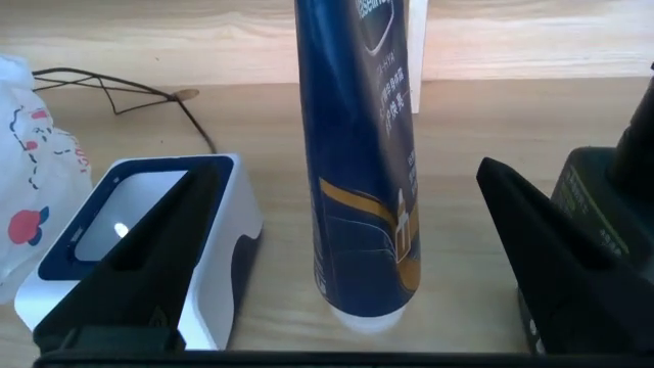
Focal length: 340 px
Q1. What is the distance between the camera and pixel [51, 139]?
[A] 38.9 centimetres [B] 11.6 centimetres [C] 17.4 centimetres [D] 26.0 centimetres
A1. [D] 26.0 centimetres

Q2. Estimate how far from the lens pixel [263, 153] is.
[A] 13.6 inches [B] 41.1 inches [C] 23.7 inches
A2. [A] 13.6 inches

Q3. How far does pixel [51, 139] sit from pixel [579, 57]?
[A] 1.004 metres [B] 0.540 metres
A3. [B] 0.540 metres

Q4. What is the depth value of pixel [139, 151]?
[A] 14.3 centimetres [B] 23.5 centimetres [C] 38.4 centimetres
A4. [C] 38.4 centimetres

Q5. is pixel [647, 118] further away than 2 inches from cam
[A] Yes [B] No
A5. [A] Yes

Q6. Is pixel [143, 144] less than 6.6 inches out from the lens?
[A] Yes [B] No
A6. [B] No

